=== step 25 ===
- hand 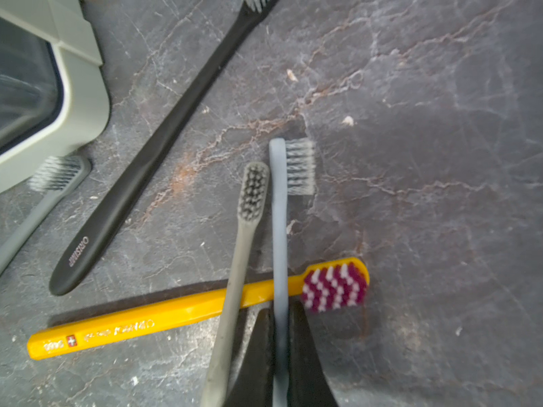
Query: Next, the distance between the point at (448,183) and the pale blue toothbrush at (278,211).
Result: Roughly 6.6 cm.
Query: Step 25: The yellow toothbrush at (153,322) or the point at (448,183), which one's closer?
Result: The point at (448,183) is closer to the camera.
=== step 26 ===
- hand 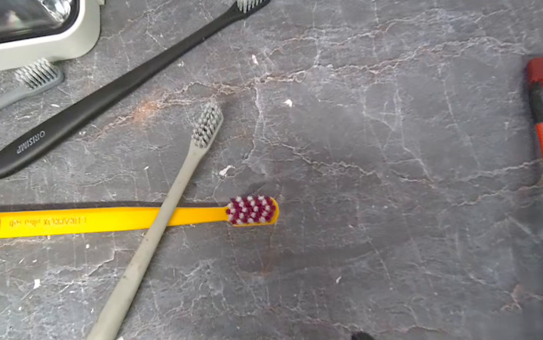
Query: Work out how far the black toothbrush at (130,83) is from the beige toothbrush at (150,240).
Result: Somewhere around 8.3 cm.
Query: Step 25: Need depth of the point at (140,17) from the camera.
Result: It's 11.2 cm away.
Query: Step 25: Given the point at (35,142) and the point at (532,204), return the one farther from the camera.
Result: It would be the point at (35,142).
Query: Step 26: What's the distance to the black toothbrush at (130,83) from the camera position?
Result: Looks like 18.0 cm.
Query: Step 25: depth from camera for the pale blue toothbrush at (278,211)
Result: The pale blue toothbrush at (278,211) sits about 9.6 cm away.
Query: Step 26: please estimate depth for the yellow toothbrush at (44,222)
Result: It's roughly 15.7 cm from the lens.
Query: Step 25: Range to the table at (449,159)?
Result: The camera is 8.4 cm from the table at (449,159).
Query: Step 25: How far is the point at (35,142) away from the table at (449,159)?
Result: Approximately 17.9 cm.
